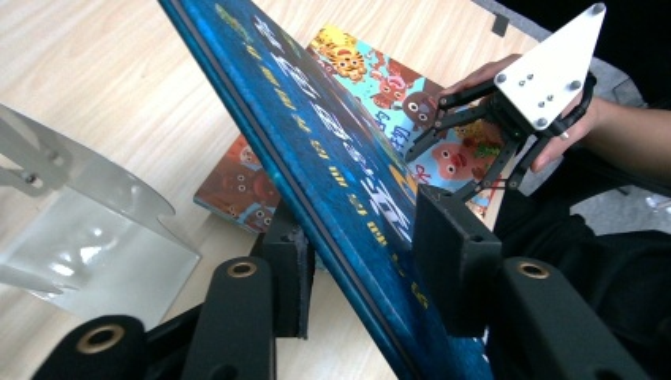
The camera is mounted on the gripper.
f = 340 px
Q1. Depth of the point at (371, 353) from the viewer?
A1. 0.315 m

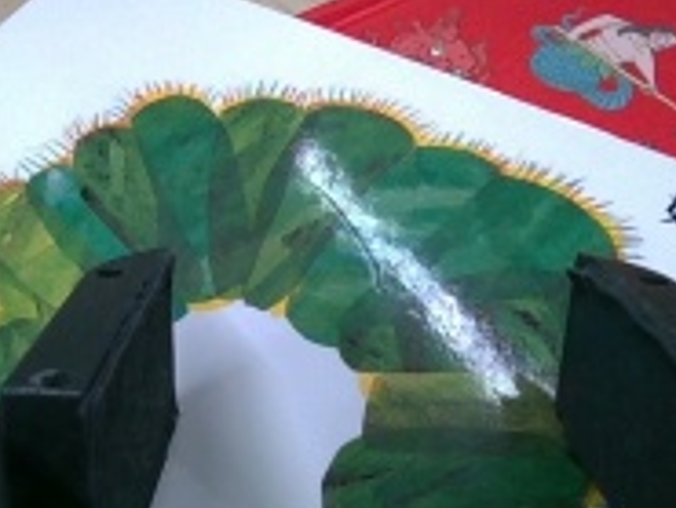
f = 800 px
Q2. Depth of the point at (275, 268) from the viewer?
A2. 0.120 m

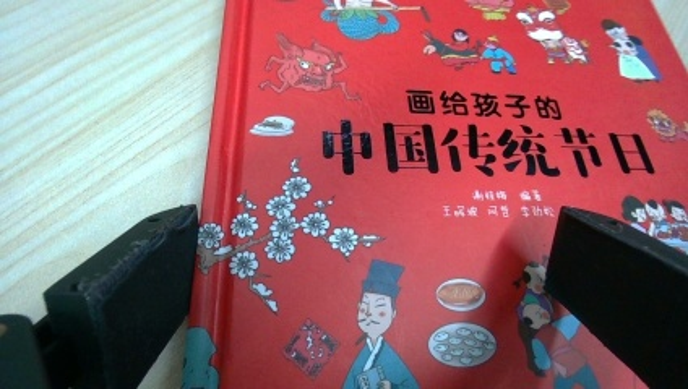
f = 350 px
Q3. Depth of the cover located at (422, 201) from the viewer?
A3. 0.096 m

